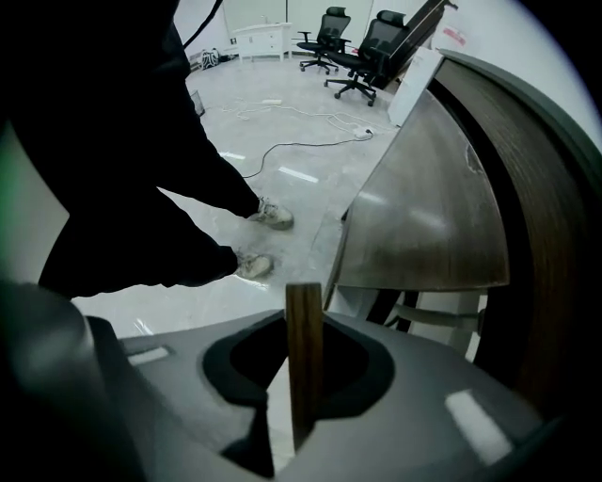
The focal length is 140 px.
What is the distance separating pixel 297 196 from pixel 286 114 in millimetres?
802

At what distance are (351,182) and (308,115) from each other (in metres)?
0.717

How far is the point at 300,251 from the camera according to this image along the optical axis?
26.99 inches

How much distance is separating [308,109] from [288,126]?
31.2 cm

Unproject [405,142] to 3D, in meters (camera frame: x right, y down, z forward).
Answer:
(0.218, -0.200, 0.216)

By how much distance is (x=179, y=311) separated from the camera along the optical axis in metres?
0.596

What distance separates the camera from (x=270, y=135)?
0.859 metres

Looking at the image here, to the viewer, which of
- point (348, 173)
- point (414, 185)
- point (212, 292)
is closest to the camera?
point (414, 185)

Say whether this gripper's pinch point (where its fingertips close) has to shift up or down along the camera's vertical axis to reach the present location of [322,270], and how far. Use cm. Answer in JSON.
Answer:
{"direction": "down", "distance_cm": 10.1}

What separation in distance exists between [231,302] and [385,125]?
5.722 ft

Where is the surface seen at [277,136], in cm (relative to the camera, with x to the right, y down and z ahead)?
(-16.6, -72.8, 85.8)

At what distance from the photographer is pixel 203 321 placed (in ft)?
1.951

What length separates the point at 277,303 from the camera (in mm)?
628

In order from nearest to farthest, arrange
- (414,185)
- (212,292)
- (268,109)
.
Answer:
(414,185) < (212,292) < (268,109)

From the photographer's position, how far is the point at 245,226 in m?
0.709

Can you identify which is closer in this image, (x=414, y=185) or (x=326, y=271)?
(x=414, y=185)

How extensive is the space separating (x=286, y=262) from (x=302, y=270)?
3.44 inches

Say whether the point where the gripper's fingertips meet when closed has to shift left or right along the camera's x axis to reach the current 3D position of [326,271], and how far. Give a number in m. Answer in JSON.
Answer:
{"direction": "right", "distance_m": 0.135}

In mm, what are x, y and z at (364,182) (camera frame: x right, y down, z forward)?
(394, -349, 787)

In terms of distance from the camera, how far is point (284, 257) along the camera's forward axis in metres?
0.678

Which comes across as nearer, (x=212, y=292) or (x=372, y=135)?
(x=212, y=292)

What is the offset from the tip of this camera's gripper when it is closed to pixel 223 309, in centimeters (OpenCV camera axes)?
(-38.2, 30.3, 50.9)

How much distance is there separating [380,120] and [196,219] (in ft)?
5.496

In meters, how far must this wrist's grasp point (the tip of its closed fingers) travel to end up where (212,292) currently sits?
0.726

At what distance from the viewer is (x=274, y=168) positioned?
79.4 cm

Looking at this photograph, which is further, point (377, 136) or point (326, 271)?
point (377, 136)

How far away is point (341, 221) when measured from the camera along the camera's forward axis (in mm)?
725
